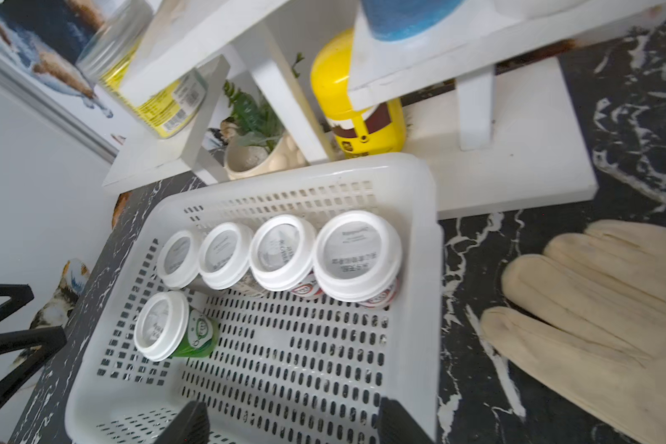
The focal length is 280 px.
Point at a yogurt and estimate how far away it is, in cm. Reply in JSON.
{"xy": [357, 247], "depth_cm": 23.1}
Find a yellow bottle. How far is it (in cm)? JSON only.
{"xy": [368, 131], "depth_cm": 28.4}
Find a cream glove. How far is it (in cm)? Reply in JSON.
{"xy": [617, 282], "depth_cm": 19.5}
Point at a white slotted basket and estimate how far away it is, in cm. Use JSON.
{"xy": [298, 373], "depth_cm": 29.1}
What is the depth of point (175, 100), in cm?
28.0
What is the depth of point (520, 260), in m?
0.22
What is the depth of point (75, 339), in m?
0.56
